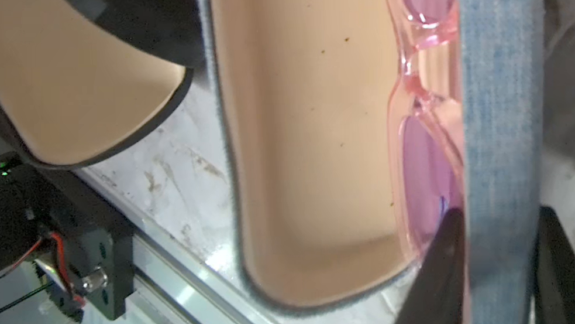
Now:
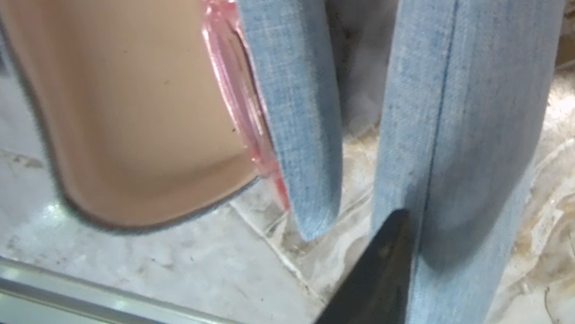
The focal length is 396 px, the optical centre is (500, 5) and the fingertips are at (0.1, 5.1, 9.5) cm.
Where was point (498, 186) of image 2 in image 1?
out of view
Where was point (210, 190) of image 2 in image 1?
[365, 272]
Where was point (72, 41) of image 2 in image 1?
[271, 98]
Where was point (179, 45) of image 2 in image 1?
[359, 108]
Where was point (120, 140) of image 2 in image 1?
[294, 205]
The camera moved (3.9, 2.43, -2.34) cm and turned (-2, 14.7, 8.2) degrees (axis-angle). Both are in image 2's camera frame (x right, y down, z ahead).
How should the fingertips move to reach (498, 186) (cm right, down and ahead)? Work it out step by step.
Match in image 1: out of view, so can't triangulate
Depth by eye: about 9.4 cm
Right of the camera: about 0.0 cm
Down from the camera: about 4.0 cm
From the fingertips = (right, down, depth) - fingertips = (0.0, 4.0, 9.4) - (0.1, 5.1, 9.5) = (-0.1, -1.1, -0.1) cm
Would closing now pinch that exact spot? maybe
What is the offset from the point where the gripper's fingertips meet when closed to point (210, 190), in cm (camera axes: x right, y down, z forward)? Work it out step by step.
Match in image 1: (365, 272)
Lens distortion: small
Without the rotation = (365, 272) rotated by (2, -14.7, -8.2) degrees = (289, 308)
Disparity in y = 308 - 190 = 118 px
Pixels from centre = 308 - 5 = 303 px
Depth = (focal length * move down - pixels from centre * move ahead) / disparity = (396 * 2.43 - 303 * (-2.34)) / 118 = (962.28 - (-709.02)) / 118 = 1671.3 / 118 = 14.2 cm
Right of the camera: about -10.4 cm
Down from the camera: about 6.2 cm
From the fingertips = (right, down, depth) - fingertips = (-10.4, 6.2, 14.2) - (0.1, 5.1, 9.5) = (-10.5, 1.1, 4.7) cm
Would closing now pinch that exact spot? no
